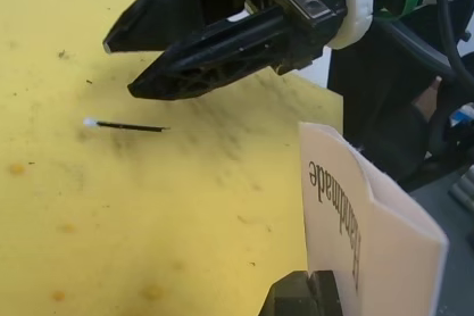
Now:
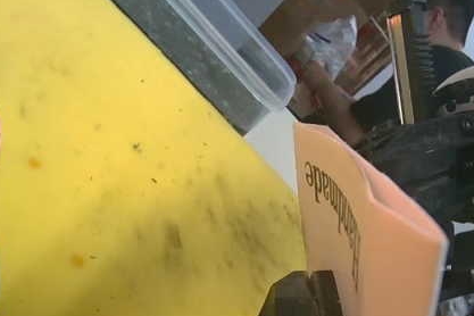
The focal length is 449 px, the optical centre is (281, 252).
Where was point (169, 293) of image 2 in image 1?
[124, 182]
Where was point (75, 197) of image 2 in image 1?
out of view
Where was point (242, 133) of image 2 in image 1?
hidden
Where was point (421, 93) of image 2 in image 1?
out of view
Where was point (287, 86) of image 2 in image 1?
out of view
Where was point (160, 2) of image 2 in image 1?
out of view
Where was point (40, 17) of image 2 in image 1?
out of view
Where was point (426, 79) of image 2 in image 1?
out of view
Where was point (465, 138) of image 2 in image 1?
out of view
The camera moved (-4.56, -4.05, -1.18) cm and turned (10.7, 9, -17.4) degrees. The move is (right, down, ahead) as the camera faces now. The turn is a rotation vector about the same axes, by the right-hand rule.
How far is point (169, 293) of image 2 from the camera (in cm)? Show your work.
Same point in image 1: (124, 182)
Lens distortion: small
Without the rotation = (124, 182) rotated by (-10.7, -9, 17.4) degrees = (62, 207)
Disparity in x = 62 - 169 = -107 px
Pixels from centre = 62 - 281 = -219 px
Depth = (focal length * move right - pixels from centre * move ahead) / disparity = (449 * (-4.56) - (-219) * (-1.18)) / (-107) = (-2047.44 - 258.42) / (-107) = -2305.86 / (-107) = 21.6 cm
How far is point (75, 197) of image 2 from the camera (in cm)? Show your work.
Same point in image 1: out of view, so can't triangulate
Depth by eye ≈ 20.4 cm
